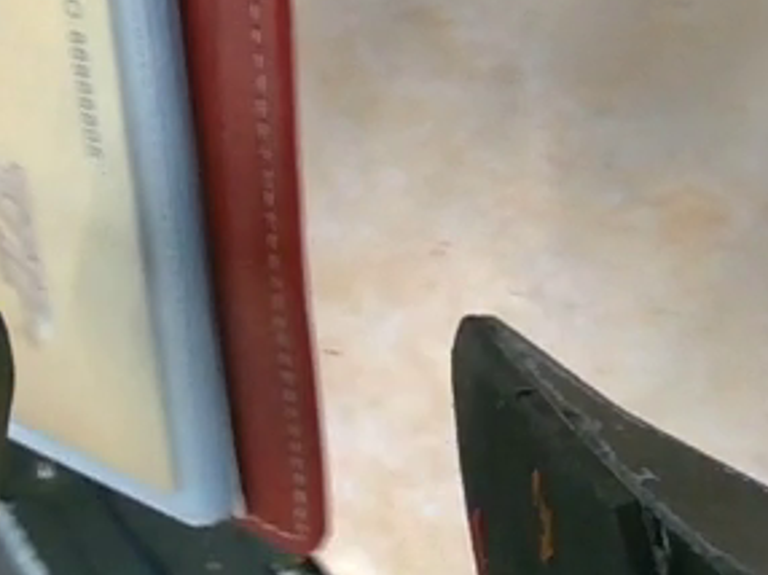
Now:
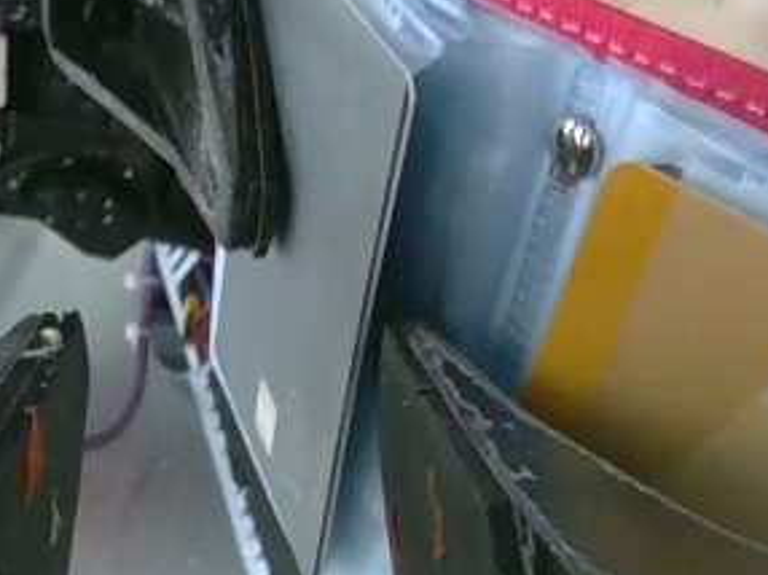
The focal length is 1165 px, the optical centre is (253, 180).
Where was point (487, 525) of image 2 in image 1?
on the gripper
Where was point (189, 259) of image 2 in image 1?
out of view
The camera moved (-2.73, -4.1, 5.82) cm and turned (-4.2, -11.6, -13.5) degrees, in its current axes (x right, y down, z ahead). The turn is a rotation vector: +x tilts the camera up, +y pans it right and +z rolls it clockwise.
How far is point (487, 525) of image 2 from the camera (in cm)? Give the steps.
Same point in image 1: it moves with the camera, so can't triangulate
Estimated depth ≈ 8.3 cm
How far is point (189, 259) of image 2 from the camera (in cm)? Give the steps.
Same point in image 1: out of view, so can't triangulate
Estimated depth ≈ 58.8 cm
